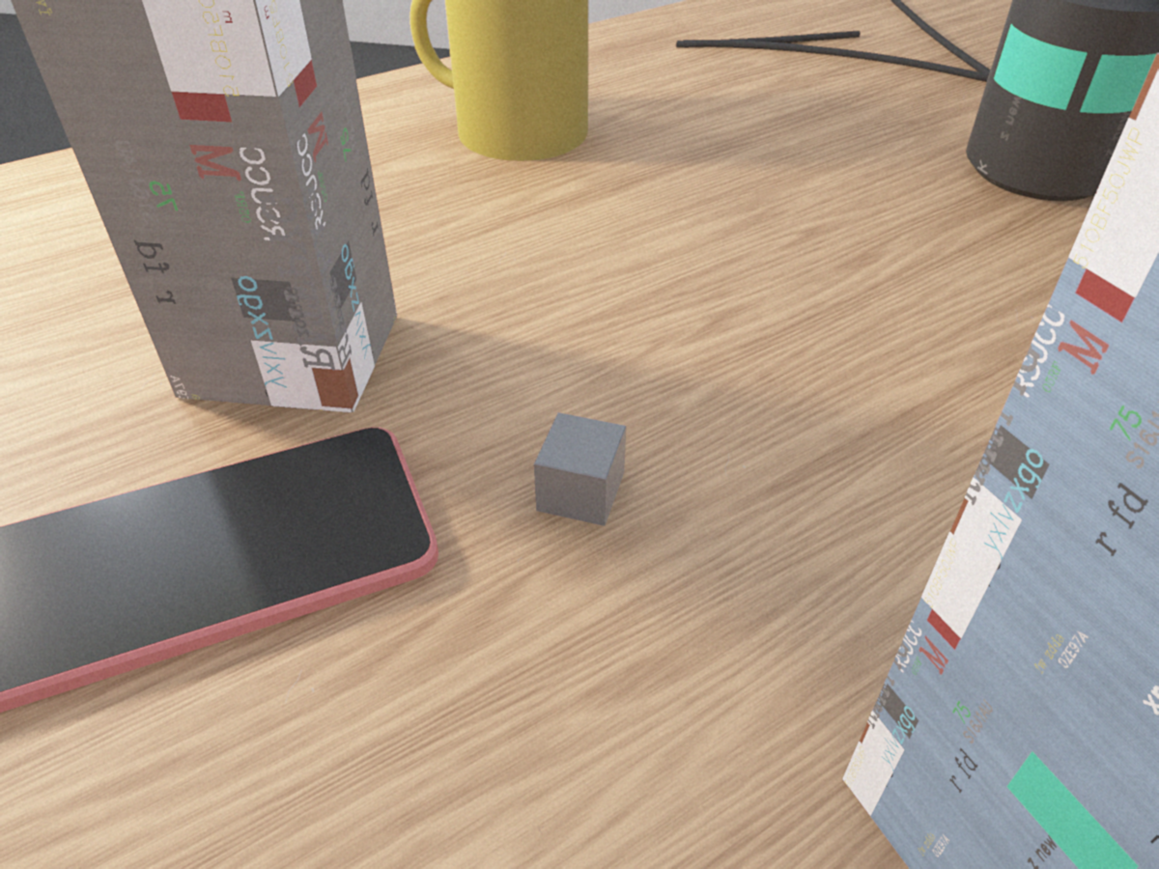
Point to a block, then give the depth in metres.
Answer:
(579, 468), 0.304 metres

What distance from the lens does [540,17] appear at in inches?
18.30

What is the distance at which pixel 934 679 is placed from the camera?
197 mm

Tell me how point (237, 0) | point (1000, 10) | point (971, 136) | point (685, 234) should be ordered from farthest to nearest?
point (1000, 10) → point (971, 136) → point (685, 234) → point (237, 0)

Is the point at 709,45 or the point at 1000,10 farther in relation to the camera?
the point at 1000,10

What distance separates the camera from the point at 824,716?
265 millimetres

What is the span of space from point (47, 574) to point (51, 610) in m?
0.016

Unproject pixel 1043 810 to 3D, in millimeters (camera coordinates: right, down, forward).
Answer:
(92, 74, 178)

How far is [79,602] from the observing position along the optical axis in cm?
28.5

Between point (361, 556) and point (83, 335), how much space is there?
0.648 ft

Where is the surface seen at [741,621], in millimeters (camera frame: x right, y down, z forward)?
(52, 60, 289)

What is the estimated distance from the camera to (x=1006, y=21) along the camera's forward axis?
0.461 metres

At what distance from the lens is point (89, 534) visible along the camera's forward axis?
0.305 meters

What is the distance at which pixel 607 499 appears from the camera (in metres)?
0.311

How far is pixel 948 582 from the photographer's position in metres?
0.182

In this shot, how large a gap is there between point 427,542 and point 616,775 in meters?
0.099

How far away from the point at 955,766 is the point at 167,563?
241 millimetres

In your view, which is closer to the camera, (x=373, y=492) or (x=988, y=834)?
(x=988, y=834)
